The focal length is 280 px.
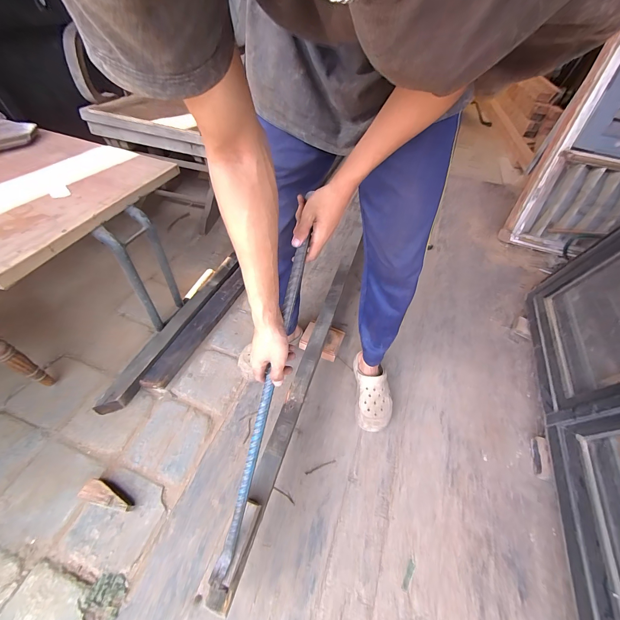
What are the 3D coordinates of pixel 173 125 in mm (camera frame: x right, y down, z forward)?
(-549, -740, 1143)

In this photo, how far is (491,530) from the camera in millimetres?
751

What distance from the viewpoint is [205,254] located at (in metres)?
1.331

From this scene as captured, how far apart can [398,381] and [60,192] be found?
131.2 centimetres

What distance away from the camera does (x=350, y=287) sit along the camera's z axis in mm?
1294

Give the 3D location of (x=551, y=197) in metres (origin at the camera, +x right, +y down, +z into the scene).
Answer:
(1.288, -0.602, 1.518)

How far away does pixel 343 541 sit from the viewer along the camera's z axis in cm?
71.2

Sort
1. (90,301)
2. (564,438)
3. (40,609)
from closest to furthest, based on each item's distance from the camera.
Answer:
(40,609), (564,438), (90,301)

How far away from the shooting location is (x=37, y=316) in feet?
3.336

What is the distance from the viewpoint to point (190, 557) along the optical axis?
67.2cm

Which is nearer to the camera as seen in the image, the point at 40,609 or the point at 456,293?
the point at 40,609

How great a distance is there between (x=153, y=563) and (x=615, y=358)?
1.551m

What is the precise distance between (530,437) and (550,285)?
61.4 cm

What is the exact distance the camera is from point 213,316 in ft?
3.512

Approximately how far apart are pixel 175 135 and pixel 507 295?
1617 millimetres

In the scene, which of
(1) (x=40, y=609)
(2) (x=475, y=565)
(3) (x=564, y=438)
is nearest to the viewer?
(1) (x=40, y=609)

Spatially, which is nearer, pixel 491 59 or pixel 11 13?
pixel 491 59

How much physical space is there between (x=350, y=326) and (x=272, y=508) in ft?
2.254

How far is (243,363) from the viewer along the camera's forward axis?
3.079ft

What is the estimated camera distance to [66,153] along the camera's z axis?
95.9cm

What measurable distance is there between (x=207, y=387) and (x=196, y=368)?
8.6cm

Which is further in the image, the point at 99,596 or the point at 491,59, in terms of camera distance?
the point at 99,596

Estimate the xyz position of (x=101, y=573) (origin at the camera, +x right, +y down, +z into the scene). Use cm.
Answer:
(-46.8, 59.2, 63.9)
